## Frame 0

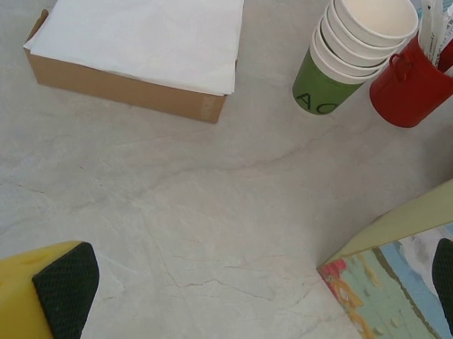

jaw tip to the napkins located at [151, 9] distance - 38.1 centimeters
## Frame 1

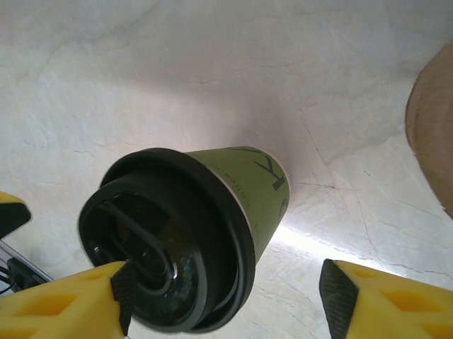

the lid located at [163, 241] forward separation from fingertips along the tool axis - 1.6 centimeters
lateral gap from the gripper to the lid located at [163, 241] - left by 2.5 centimeters
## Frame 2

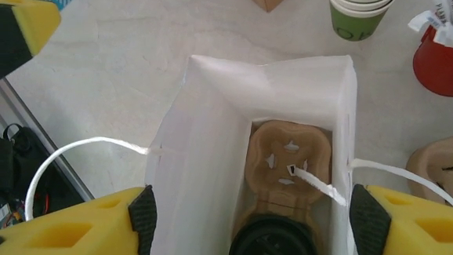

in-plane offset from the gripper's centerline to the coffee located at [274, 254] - right by 2.4 centimeters, down by 19.9 centimeters
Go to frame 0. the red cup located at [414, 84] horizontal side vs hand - right
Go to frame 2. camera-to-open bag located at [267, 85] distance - 24.1 centimeters
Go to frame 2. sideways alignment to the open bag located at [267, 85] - right by 1.3 centimeters
